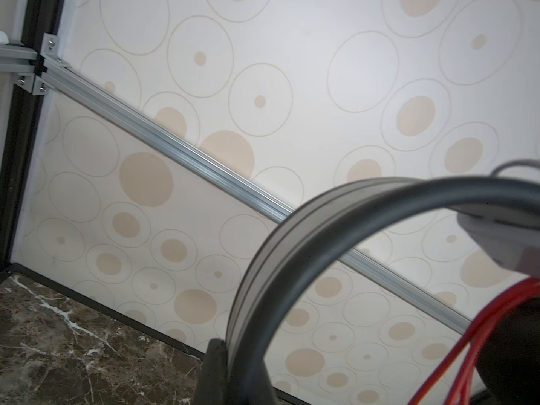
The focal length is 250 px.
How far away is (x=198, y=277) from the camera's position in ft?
1.84

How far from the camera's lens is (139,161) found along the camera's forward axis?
443 mm

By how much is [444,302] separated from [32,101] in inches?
34.80

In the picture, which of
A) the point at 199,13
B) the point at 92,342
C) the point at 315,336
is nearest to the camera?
the point at 199,13

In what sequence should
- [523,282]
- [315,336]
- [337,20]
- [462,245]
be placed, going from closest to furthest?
[523,282] → [337,20] → [462,245] → [315,336]

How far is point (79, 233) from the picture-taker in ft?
1.60

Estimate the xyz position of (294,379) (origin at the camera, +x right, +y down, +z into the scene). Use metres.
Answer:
(0.065, 0.466, 0.717)

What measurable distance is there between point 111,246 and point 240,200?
30.8 centimetres

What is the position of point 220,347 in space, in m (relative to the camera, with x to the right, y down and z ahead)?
(-0.017, 0.047, 0.084)

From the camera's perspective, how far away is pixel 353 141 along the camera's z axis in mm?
463

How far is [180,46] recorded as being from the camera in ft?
1.25

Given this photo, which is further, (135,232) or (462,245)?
(462,245)

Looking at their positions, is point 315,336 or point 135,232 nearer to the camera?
point 135,232

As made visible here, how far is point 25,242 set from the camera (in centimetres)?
47.9

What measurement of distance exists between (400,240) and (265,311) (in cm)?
55.3

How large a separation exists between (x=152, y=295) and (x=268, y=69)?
0.52 metres

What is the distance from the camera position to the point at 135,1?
0.35 m

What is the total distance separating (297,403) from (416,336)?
1.152 ft

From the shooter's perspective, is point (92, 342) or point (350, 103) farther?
point (92, 342)

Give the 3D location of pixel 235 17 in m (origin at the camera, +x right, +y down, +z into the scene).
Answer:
(-0.053, -0.254, 0.375)

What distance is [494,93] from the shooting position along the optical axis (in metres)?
0.45

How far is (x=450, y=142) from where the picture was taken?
0.48 m

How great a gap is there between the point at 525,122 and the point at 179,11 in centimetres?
56.4
